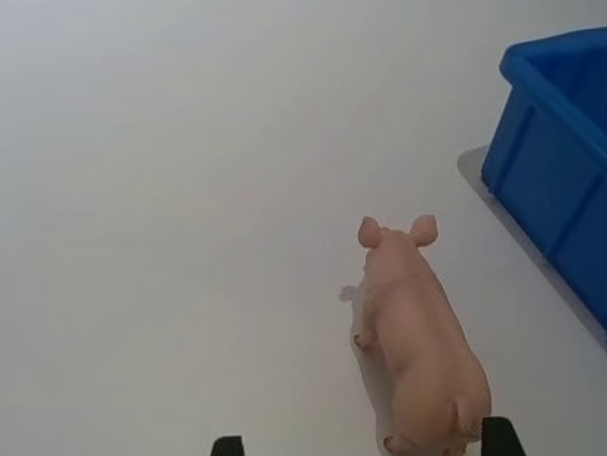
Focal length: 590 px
> Would the pig at (x=419, y=350) be farther from the viewpoint than the point at (x=139, y=85)? Return a boolean.
False
> Kindly provide the distance between the pig at (x=419, y=350) and the point at (x=82, y=436). Tell me briefly.
They're about 11.7 centimetres apart.
> The point at (x=136, y=154) vs the point at (x=370, y=387): is the first one farther from the camera? Return a boolean.
True
> In terms of distance from the camera, by what margin does the point at (x=384, y=39) exceed the point at (x=458, y=455)? Tell me briefly.
Estimated 18.7 centimetres.
> How far away does the point at (x=279, y=316) sit from the point where this was shot? Tell me briefly.
Roughly 23.8 centimetres from the viewpoint.
